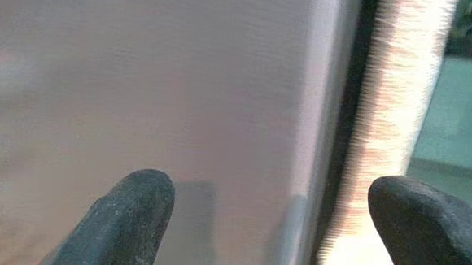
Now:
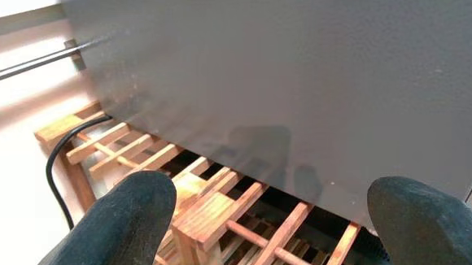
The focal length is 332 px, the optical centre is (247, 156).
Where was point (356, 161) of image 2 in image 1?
out of view
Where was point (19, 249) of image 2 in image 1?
out of view
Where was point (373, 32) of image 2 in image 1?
hidden
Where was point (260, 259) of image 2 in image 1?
out of view
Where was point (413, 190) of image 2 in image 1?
on the gripper
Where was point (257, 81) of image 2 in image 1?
hidden
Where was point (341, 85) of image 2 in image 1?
hidden
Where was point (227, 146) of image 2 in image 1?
out of view
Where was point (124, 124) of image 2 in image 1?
out of view
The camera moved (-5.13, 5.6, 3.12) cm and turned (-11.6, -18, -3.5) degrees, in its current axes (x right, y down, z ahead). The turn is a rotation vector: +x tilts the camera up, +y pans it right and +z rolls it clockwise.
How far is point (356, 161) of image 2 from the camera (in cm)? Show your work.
Same point in image 1: out of view, so can't triangulate
Depth ≈ 23.2 cm
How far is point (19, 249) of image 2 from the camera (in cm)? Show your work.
Same point in image 1: out of view, so can't triangulate
Depth ≈ 44.9 cm
